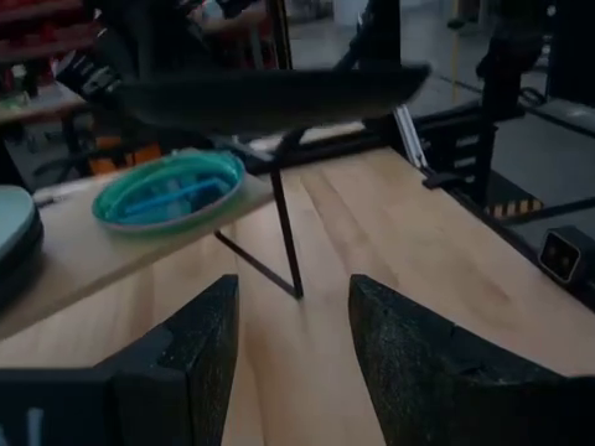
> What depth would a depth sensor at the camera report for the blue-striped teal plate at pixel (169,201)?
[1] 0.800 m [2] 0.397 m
2
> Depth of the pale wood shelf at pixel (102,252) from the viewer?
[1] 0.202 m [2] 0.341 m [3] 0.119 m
2
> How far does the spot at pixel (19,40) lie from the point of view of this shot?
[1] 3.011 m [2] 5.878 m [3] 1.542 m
1
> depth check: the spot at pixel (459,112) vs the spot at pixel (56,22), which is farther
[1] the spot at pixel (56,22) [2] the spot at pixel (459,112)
1
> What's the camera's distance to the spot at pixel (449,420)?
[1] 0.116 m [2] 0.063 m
2
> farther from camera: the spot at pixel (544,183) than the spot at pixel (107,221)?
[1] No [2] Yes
2
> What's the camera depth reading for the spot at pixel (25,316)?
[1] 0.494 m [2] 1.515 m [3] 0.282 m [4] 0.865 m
3
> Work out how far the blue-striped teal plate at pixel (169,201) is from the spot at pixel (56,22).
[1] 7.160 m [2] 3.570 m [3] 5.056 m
2
